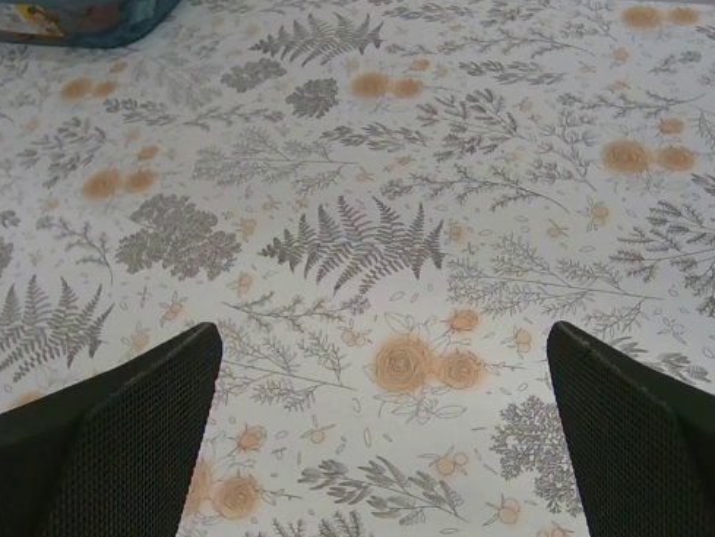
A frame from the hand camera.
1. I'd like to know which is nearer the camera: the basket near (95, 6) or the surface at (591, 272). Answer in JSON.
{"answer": "surface at (591, 272)"}
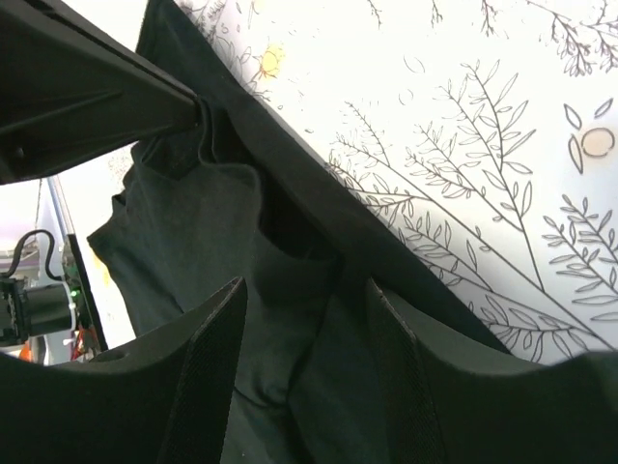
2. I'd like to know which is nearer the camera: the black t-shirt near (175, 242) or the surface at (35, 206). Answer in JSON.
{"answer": "black t-shirt near (175, 242)"}
